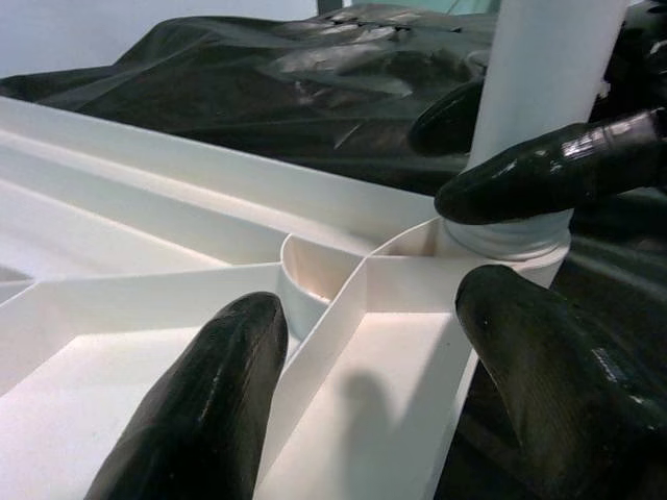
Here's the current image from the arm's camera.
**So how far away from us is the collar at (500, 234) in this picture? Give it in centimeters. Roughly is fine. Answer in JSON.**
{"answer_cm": 16}

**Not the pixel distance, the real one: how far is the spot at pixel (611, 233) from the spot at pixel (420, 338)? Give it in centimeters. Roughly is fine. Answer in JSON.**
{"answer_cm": 12}

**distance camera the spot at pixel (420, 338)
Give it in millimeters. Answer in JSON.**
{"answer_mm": 164}

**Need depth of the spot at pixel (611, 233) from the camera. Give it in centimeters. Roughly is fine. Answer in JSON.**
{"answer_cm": 21}

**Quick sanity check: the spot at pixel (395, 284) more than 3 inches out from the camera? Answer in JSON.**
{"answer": true}

